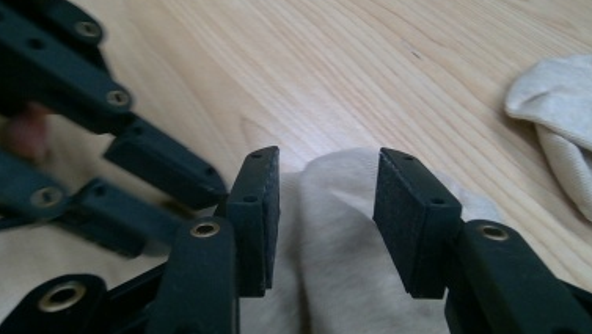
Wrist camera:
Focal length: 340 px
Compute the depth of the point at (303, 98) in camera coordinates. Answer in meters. I'd estimate 0.170 meters.
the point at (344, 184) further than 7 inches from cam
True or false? false
